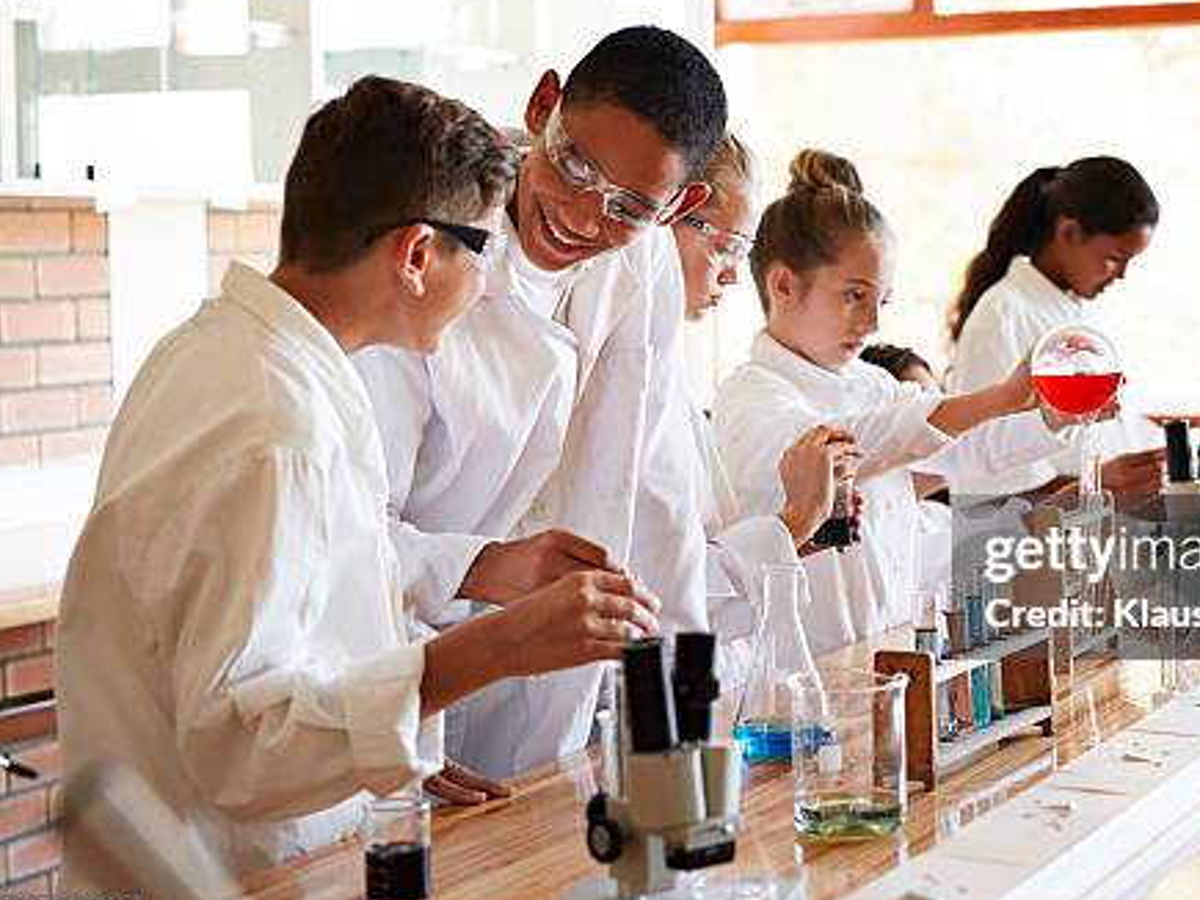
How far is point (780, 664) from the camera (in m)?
2.232
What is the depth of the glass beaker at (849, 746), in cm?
204.3
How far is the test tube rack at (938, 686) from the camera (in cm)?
237.1
